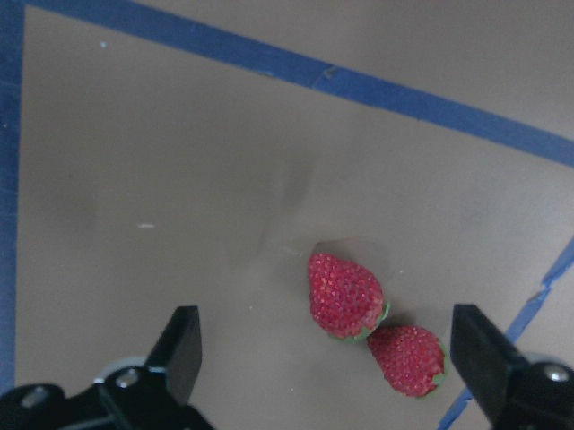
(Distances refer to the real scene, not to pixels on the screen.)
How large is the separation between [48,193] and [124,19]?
0.223 feet

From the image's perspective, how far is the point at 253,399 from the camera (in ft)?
0.72

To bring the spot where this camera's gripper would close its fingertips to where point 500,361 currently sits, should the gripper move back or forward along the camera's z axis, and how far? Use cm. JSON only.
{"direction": "back", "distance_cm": 5.1}

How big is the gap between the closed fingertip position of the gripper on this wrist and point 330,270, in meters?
0.02

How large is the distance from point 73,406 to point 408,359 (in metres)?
0.14

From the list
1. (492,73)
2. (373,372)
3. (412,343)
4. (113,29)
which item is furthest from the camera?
(373,372)

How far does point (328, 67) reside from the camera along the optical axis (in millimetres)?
141

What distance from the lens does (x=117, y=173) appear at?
150 millimetres

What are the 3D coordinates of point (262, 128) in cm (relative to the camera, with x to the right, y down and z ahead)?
(-1.1, -3.0, 14.9)

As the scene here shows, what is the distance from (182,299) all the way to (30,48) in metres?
0.11

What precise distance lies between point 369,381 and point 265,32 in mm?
178

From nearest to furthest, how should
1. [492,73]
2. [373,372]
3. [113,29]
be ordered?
[113,29] → [492,73] → [373,372]

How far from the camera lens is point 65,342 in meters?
0.19

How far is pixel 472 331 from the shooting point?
12.6 cm

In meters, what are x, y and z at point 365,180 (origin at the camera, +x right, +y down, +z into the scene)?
(0.028, -0.013, 0.163)

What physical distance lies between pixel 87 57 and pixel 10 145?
42 mm

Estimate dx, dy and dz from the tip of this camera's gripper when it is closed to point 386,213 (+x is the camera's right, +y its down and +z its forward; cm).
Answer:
(2.6, -3.9, 1.3)

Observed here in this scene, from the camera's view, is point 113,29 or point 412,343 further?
point 412,343

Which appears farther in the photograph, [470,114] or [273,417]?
[273,417]

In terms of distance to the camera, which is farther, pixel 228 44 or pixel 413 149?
pixel 413 149

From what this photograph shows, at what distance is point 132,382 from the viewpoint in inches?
3.83

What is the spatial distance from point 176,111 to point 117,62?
0.02 metres

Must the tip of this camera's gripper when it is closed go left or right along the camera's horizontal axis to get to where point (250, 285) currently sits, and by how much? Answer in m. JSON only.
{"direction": "left", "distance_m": 0.030}

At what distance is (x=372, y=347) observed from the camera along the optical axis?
0.20m

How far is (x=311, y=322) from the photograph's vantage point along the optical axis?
19.7 centimetres

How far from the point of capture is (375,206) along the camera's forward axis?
0.556 ft

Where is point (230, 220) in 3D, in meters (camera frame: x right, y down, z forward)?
(-0.025, 0.003, 0.165)
